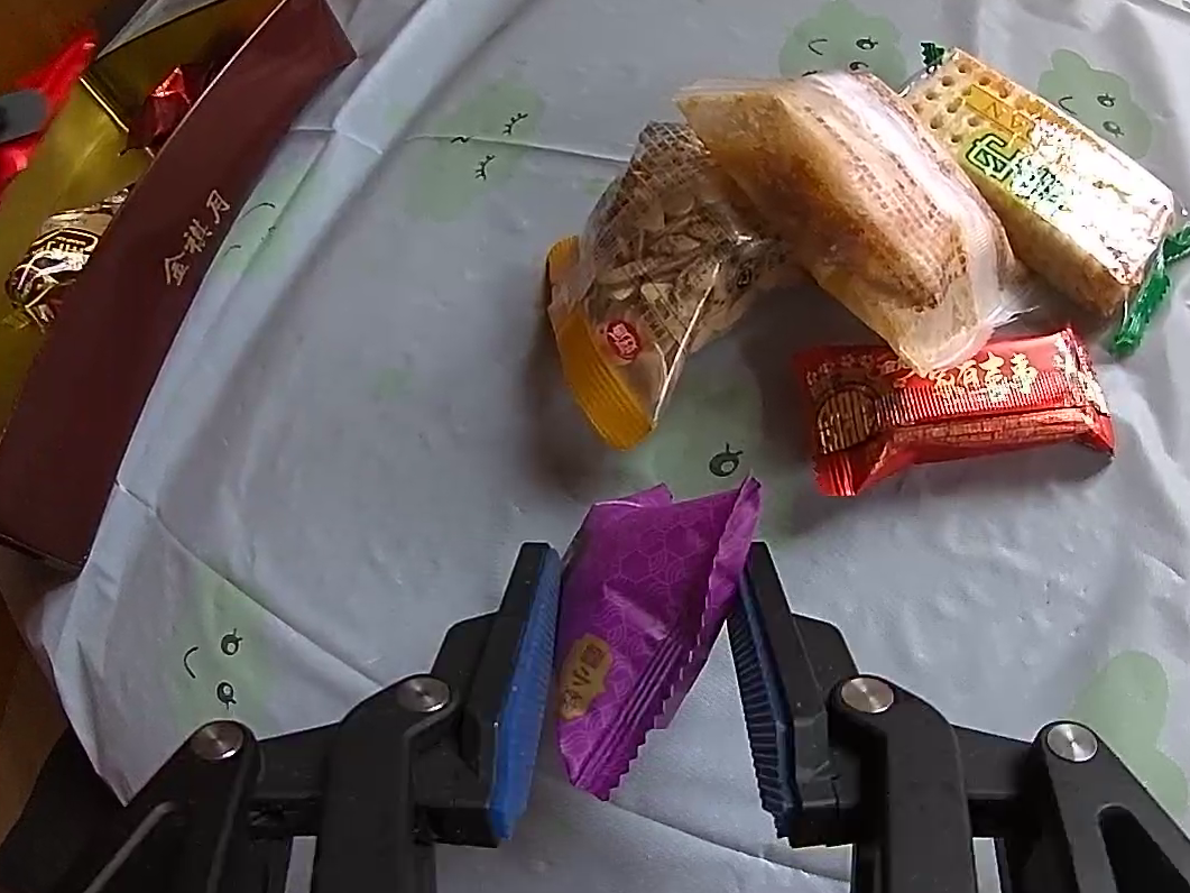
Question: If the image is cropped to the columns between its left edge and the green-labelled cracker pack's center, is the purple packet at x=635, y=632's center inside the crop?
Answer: Yes

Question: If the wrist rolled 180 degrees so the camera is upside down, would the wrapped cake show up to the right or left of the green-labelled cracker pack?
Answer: Right

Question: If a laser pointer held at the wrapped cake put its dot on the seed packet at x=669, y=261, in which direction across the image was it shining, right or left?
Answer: Left

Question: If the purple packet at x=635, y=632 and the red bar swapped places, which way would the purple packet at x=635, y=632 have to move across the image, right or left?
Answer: Right

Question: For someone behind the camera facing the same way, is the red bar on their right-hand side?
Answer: Yes

